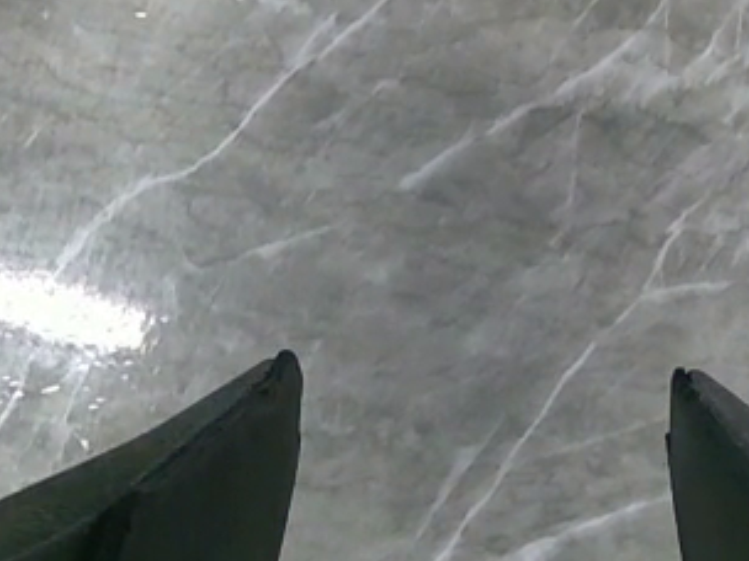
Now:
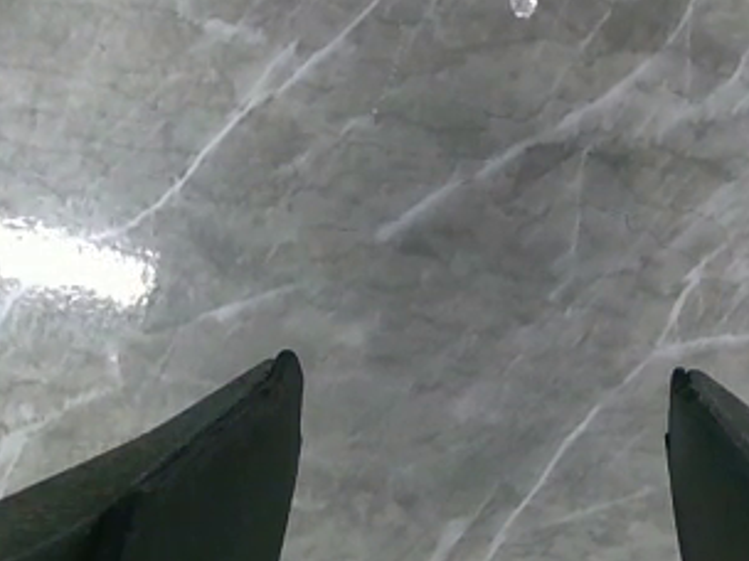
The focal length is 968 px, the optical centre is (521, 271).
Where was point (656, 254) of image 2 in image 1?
[642, 207]
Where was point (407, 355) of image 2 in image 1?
[426, 293]
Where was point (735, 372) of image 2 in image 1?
[713, 317]
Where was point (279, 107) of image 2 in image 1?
[320, 69]
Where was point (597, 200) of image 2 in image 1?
[590, 157]
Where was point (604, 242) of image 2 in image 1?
[597, 195]
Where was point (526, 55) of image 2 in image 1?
[528, 29]
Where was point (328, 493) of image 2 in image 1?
[354, 418]
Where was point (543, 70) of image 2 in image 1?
[543, 42]
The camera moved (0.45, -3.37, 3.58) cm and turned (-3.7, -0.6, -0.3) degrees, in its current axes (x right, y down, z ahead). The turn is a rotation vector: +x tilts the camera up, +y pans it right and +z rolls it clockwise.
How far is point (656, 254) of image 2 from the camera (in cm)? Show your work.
In image 1: (642, 207)
Lens distortion: small
With the camera's turn undone = (642, 207) rotated by (3.7, 0.6, 0.3) degrees = (654, 144)
Disparity in y = 144 - 254 = -110 px
Pixels from centre = 144 - 271 = -127 px
Depth = (focal length * move down - pixels from centre * move ahead) / disparity = (968 * (-3.37) - (-127) * 3.58) / (-110) = (-3262.16 - (-454.66)) / (-110) = -2807.5 / (-110) = 25.5 cm
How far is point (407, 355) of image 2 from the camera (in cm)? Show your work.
In image 1: (426, 293)
Lens distortion: small
With the camera's turn undone = (426, 293) rotated by (3.7, 0.6, 0.3) degrees = (436, 230)
Disparity in y = 230 - 355 = -125 px
Pixels from centre = 230 - 271 = -41 px
Depth = (focal length * move down - pixels from centre * move ahead) / disparity = (968 * (-3.37) - (-41) * 3.58) / (-125) = (-3262.16 - (-146.78)) / (-125) = -3115.38 / (-125) = 24.9 cm
